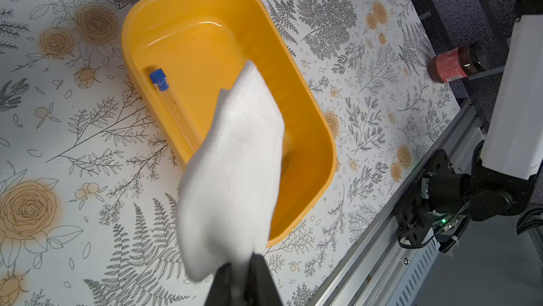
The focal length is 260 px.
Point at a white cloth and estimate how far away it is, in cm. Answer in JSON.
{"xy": [231, 241], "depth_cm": 8.8}
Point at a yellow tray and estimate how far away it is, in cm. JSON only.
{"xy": [197, 29], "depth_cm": 32.1}
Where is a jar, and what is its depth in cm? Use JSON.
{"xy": [454, 65], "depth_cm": 52.2}
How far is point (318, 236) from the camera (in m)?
0.35
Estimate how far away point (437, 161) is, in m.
0.50
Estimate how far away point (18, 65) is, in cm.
23.5
